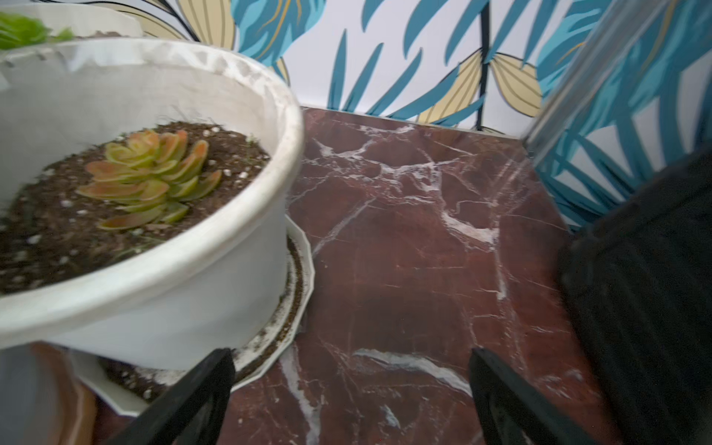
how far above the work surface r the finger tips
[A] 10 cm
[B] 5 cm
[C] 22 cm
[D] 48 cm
A
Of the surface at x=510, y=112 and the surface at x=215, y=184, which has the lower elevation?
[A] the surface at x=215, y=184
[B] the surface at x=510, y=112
B
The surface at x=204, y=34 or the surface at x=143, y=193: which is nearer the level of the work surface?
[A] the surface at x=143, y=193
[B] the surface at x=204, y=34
B
